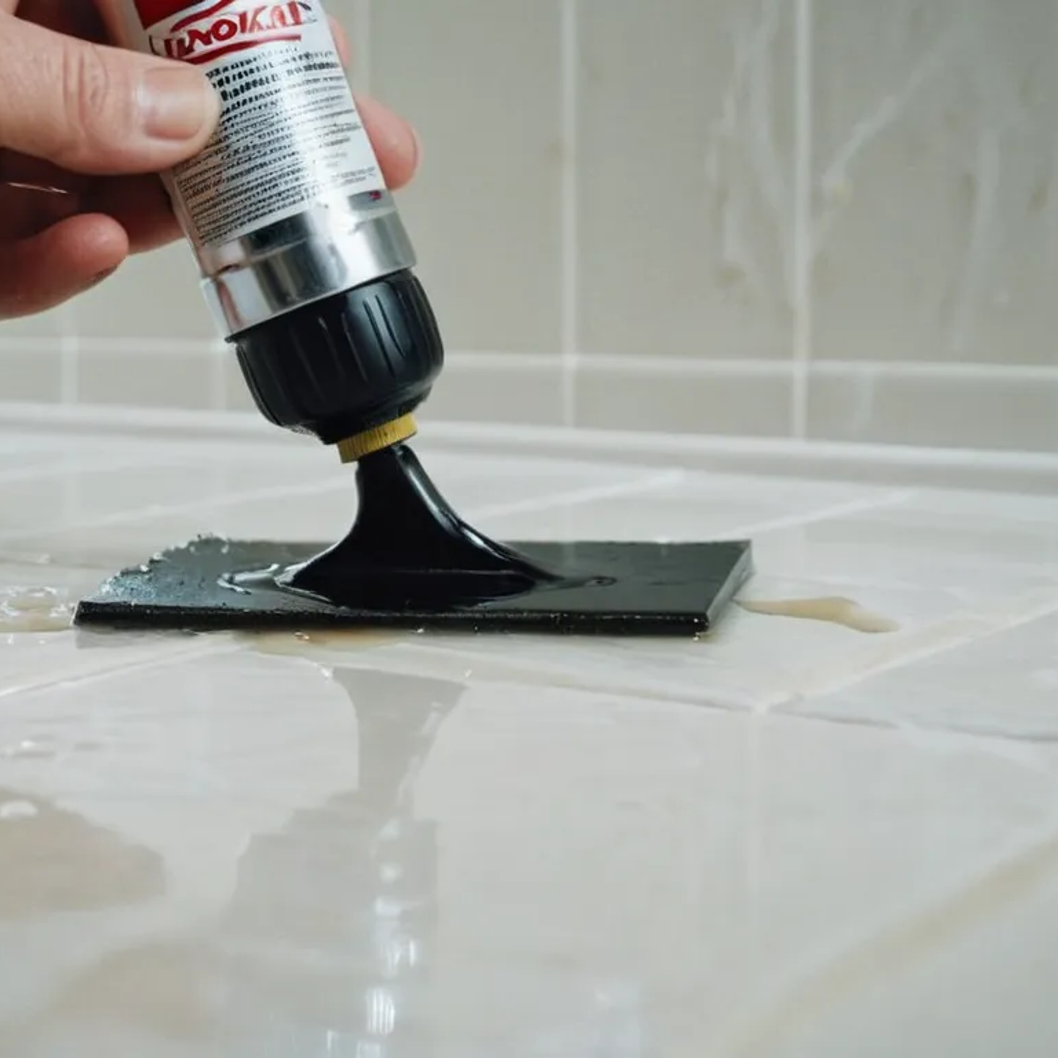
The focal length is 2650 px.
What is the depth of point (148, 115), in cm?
54.6
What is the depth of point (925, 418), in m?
0.817
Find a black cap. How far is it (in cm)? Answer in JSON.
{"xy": [345, 358], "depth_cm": 55.8}
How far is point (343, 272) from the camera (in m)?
0.556
